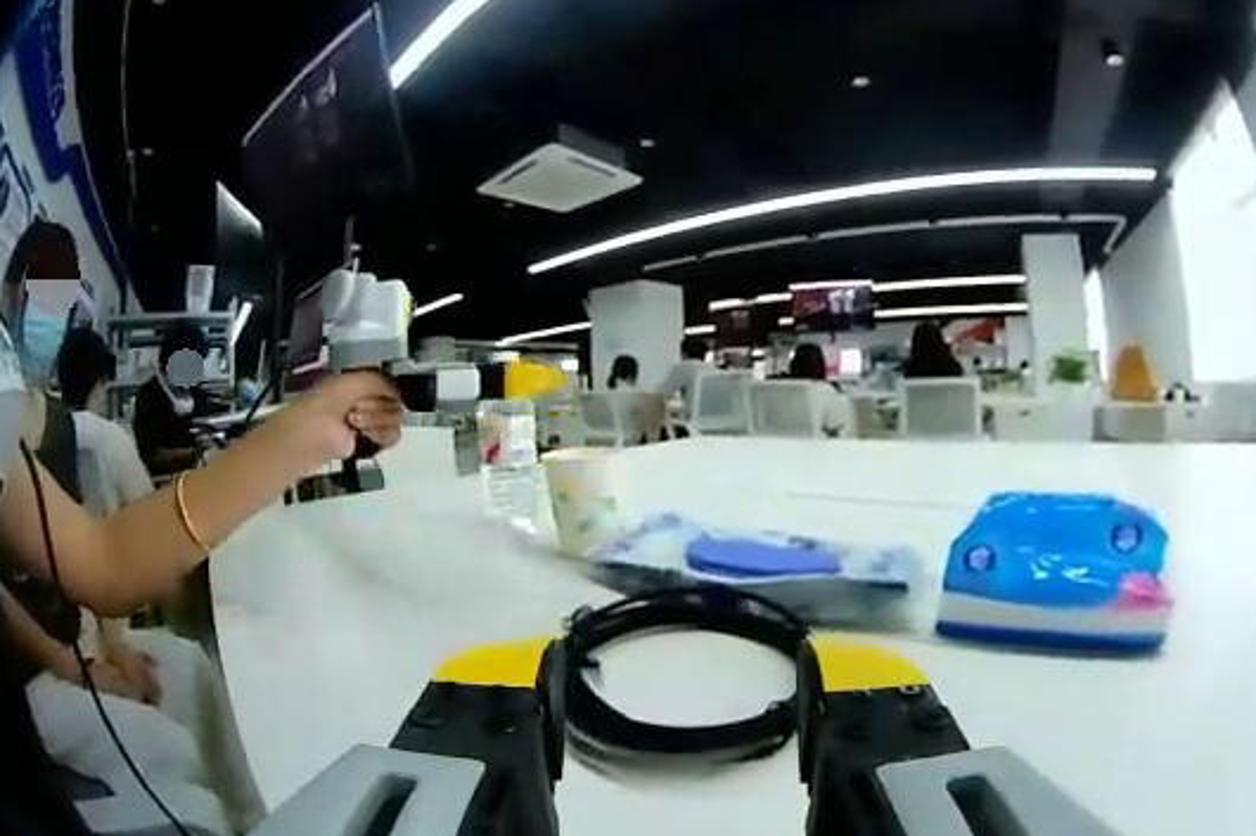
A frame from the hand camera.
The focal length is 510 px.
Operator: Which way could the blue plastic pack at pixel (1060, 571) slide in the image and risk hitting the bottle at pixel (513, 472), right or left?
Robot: left
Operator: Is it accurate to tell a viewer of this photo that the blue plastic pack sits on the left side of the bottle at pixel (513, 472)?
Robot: no
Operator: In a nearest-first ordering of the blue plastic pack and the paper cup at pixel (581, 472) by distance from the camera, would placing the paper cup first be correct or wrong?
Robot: wrong
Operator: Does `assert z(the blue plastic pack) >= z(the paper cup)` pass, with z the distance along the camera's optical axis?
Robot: no
